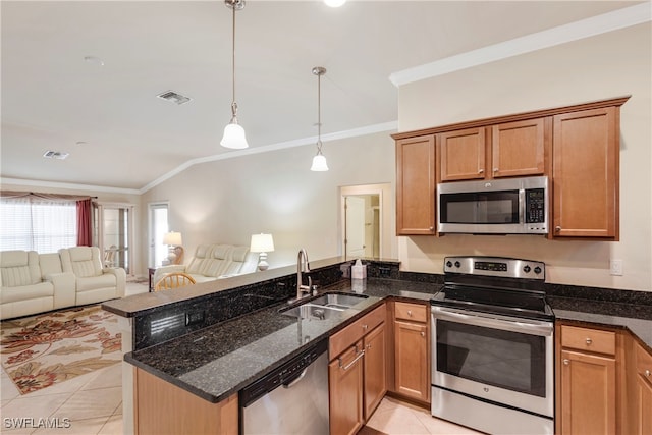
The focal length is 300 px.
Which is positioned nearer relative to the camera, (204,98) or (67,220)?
(204,98)

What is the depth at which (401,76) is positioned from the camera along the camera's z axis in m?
2.93

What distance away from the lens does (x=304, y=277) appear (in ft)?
8.18

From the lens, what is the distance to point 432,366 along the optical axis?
7.36 ft

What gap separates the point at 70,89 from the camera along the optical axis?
128 inches

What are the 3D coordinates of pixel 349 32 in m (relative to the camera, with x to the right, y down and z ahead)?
(0.18, -1.41, 2.27)

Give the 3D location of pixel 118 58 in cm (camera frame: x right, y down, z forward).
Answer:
(-184, -141, 266)

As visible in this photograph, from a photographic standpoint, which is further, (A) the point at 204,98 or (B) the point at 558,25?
(A) the point at 204,98

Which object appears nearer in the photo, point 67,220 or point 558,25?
point 558,25

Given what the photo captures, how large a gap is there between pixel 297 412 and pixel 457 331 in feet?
4.21

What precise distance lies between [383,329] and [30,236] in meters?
8.13

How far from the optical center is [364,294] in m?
2.44

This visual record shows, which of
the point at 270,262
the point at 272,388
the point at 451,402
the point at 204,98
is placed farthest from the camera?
the point at 270,262

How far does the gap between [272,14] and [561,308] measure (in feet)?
9.28

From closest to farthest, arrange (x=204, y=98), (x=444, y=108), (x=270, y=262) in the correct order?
1. (x=444, y=108)
2. (x=204, y=98)
3. (x=270, y=262)

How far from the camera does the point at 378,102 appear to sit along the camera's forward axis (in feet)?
11.9

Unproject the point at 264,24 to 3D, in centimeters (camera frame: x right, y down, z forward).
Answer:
(-45, -141, 218)

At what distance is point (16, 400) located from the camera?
8.20 ft

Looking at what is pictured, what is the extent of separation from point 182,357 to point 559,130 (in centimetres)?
271

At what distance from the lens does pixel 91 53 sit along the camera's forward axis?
2.56 meters

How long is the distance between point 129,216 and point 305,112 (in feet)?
22.0

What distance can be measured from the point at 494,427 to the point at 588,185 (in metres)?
1.76

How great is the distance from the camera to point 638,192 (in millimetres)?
2092
